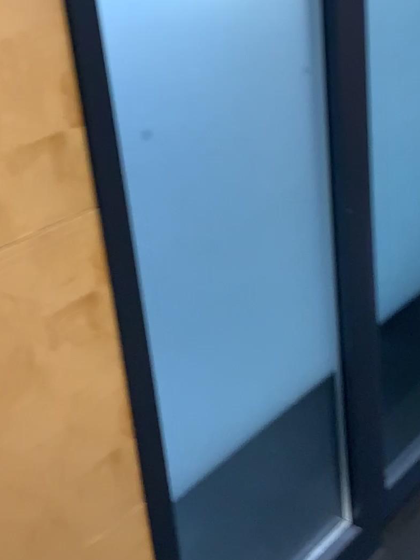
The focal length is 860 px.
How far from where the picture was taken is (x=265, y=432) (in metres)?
2.28

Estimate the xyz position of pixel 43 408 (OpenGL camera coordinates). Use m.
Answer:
(-0.22, -0.17, -1.17)

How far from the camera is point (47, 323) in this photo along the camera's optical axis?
114cm

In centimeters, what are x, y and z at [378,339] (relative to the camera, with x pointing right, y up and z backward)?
(37, -13, -189)

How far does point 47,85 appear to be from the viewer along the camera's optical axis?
105 centimetres

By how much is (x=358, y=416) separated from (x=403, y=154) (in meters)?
0.56

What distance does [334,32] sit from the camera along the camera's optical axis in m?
1.49

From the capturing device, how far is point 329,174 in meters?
1.58

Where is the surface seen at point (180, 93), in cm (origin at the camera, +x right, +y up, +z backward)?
(-4, 28, -125)

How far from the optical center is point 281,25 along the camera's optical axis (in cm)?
139

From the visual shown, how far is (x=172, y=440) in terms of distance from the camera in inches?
56.1

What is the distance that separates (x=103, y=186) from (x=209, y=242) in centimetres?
28

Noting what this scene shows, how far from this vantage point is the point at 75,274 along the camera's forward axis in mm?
1155

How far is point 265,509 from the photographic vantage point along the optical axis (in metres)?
2.19
